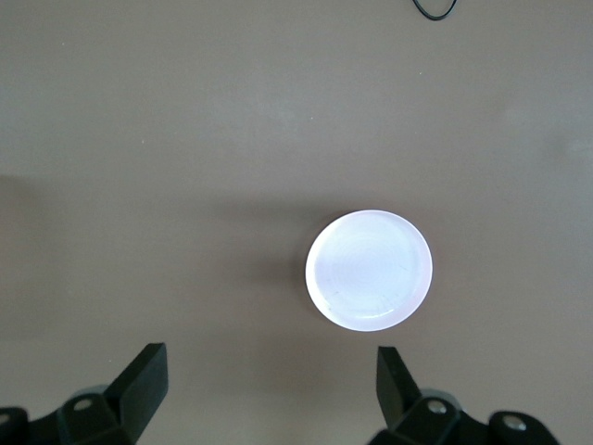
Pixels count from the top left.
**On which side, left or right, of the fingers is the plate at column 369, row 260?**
right

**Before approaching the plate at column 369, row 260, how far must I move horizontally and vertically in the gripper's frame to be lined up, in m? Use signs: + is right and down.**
0.119, 0.037

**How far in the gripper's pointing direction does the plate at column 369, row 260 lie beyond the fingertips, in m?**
0.368

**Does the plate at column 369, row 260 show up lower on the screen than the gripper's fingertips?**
no

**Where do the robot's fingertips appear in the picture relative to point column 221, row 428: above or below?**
above

